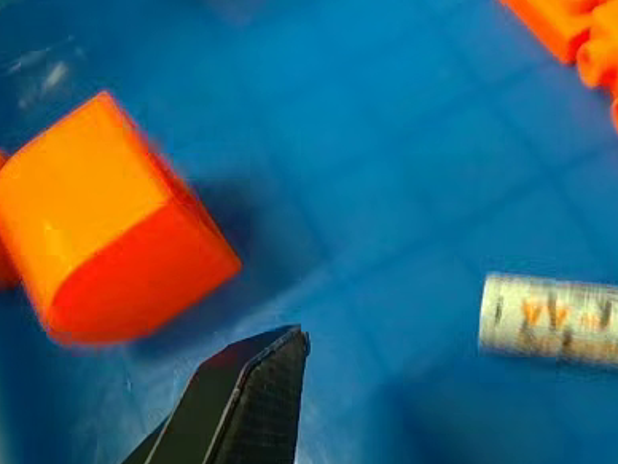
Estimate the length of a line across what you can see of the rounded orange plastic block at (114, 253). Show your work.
Physical size ≈ 4.3 cm
Opposite edges: (34, 139), (163, 323)
Size in the image = √((163 − 34)² + (323 − 139)²) = 225 px
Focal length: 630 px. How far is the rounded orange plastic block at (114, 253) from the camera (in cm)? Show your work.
Depth = focal length × physical size / size in the image = 630 × 4.3 / 225 = 12.0 cm
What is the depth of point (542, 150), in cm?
14.1
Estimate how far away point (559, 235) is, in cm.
13.2
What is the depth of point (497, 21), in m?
0.158
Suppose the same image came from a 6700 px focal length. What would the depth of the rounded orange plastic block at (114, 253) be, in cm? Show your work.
Depth = focal length × physical size / size in the image = 6700 × 4.3 / 225 = 128.0 cm
